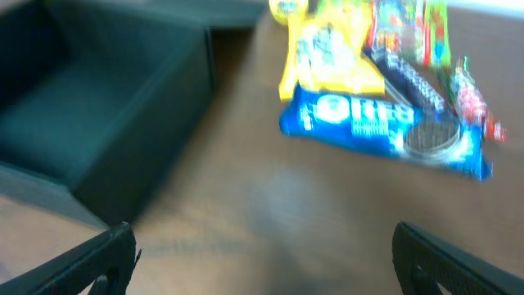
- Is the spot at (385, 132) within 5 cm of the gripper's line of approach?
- No
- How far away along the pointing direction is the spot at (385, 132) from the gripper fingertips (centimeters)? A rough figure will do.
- Around 15 cm
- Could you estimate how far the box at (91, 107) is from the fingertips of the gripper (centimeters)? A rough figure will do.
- Around 27 cm
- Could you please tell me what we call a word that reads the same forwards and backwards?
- A palindrome
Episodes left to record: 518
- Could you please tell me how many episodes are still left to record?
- There are 518 episodes left to record.
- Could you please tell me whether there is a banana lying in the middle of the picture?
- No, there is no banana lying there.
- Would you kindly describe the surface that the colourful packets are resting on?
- They are resting on a brown, slightly shiny tabletop.
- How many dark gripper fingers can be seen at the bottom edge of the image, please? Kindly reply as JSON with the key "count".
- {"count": 2}
